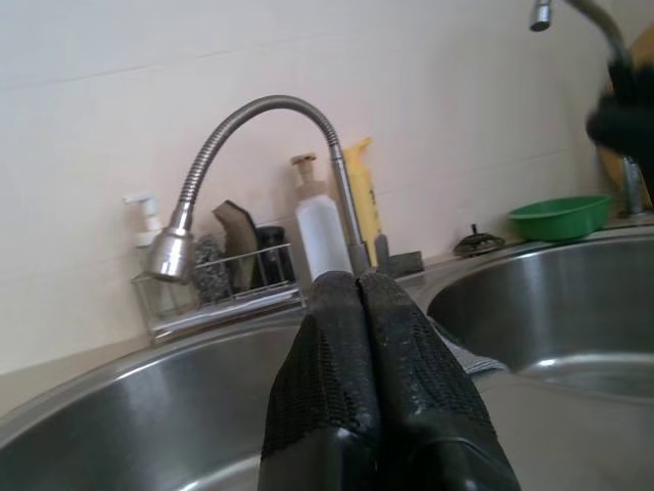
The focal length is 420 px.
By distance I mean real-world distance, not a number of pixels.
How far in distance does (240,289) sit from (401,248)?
9.60 inches

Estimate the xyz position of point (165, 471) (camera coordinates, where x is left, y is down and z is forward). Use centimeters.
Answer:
(16.0, 22.6, 41.2)

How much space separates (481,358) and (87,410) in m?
0.365

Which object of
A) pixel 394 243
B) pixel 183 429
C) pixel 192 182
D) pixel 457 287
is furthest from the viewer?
pixel 394 243

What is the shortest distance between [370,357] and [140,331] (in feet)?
1.810

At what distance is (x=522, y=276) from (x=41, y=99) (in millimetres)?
644

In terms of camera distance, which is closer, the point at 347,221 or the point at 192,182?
the point at 192,182

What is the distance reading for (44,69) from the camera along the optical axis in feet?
1.650

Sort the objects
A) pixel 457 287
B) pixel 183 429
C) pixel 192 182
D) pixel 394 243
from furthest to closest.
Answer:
pixel 394 243 → pixel 457 287 → pixel 183 429 → pixel 192 182

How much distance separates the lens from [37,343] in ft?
1.723

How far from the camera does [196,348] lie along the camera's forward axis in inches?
17.96

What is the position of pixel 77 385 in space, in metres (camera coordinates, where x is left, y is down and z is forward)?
(0.252, 0.142, 0.418)

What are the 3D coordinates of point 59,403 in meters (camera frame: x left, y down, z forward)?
(0.250, 0.149, 0.387)

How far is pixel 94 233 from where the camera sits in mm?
523

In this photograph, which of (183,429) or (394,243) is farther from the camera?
(394,243)

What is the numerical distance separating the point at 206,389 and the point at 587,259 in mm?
489

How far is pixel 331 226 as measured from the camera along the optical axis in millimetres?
526

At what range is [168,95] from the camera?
20.90 inches

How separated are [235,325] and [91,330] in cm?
20.3

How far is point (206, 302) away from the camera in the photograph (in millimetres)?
512

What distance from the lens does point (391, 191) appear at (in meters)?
0.597

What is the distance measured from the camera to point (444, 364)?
0.209ft
